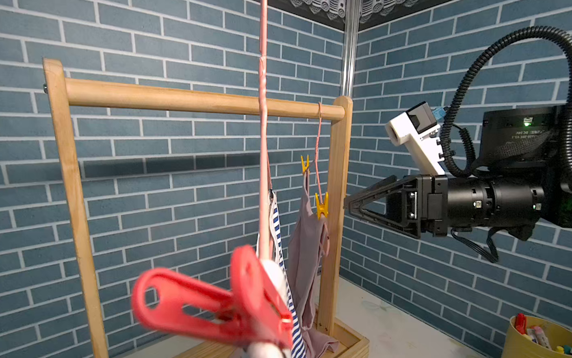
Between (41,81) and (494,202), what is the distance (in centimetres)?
72.8

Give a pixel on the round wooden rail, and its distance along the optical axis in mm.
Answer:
[200, 101], 399 mm

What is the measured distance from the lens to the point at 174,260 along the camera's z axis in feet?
2.298

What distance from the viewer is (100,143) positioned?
559 millimetres

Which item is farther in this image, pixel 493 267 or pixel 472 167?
pixel 493 267

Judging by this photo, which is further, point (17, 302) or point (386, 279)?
point (386, 279)

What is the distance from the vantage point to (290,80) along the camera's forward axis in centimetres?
85.7

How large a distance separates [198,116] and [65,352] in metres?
0.599

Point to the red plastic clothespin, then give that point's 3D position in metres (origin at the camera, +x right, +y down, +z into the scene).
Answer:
[215, 309], at (-0.023, 0.039, 0.083)

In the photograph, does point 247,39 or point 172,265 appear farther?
point 247,39

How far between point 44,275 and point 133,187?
241 mm

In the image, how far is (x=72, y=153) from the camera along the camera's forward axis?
29.5cm

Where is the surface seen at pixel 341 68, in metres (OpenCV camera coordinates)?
(0.188, -0.352, 0.994)

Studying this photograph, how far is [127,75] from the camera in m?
0.575

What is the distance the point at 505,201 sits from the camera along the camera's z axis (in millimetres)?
312

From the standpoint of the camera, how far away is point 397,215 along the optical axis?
0.340 meters

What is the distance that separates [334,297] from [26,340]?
694mm

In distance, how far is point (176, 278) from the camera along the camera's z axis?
76 millimetres

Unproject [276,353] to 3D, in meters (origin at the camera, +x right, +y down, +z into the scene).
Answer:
(-0.003, 0.048, 0.077)
